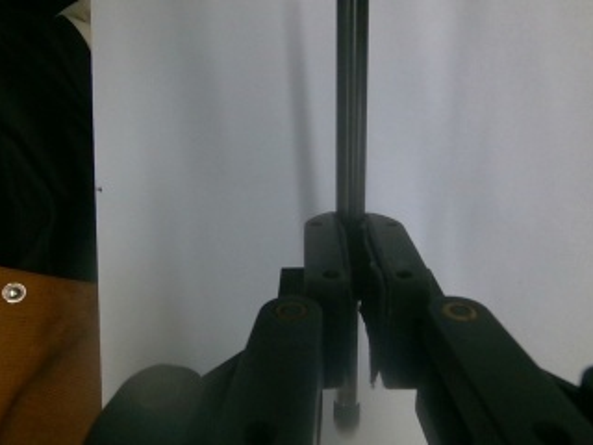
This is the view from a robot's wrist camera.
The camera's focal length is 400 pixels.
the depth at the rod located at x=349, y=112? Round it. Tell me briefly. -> About 8 cm.
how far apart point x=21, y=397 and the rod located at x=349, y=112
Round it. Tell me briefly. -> Approximately 25 cm.
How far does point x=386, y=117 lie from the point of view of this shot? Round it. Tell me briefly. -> Roughly 17 cm.
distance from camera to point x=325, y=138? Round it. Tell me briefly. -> Estimated at 17 cm.
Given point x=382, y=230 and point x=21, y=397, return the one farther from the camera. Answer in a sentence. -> Point x=21, y=397 is the farther one.
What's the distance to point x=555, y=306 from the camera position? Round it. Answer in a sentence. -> The camera is 16 cm from point x=555, y=306.
